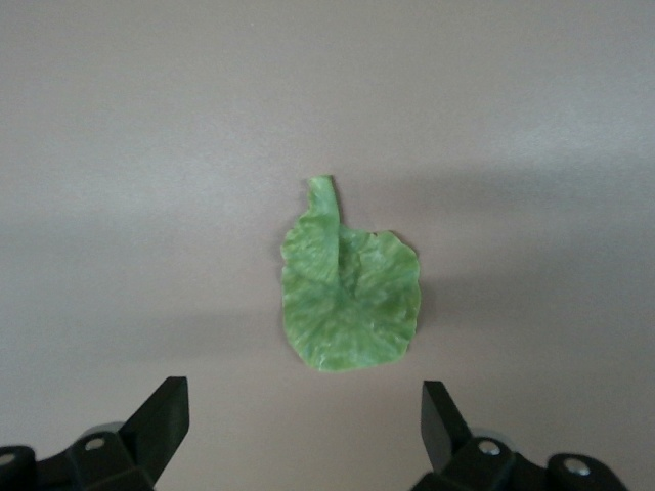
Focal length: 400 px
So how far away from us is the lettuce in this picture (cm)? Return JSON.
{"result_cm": 29.9}

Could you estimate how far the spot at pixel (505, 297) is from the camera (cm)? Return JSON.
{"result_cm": 29.8}

